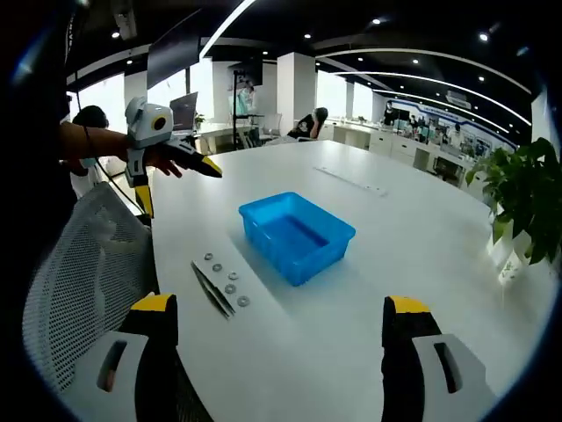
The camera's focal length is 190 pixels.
Work out how far the container at 266,246 is from the camera's viewpoint.

Estimated at 27.3 centimetres.

Work out how far the point at 389,276 is from the camera's viewpoint.

Estimated at 24.7 centimetres.

Work out how far the point at 186,255 is from the camera's viewpoint.

Estimated at 28.4 centimetres.

Work out how far the point at 418,120 is from the camera's viewpoint.

Estimated at 362.5 centimetres.

Work out how far the point at 212,114 is from the camera's viewpoint.

Estimated at 343.4 centimetres.

Work out how far the point at 319,165 is from the camera's viewpoint.

Estimated at 71.3 centimetres.

